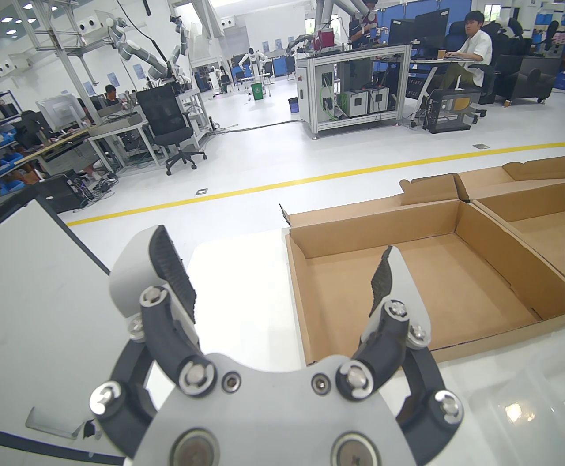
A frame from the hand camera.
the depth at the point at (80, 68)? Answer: 316 centimetres
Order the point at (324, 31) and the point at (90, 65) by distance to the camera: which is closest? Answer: the point at (324, 31)
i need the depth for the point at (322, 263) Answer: 39 centimetres
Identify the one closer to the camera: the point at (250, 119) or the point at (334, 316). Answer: the point at (334, 316)
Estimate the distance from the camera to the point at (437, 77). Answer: 241 centimetres
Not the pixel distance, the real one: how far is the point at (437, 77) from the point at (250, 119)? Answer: 324 centimetres
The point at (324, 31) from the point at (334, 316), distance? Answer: 333 centimetres
